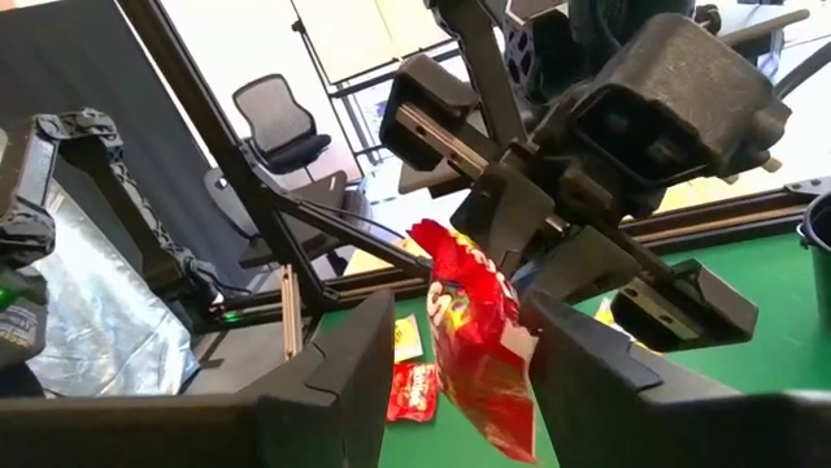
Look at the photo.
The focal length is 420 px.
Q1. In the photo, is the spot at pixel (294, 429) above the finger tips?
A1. no

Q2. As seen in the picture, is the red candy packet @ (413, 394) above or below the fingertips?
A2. below

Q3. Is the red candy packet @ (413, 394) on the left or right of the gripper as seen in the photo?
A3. left

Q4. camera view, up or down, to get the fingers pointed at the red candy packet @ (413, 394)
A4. down

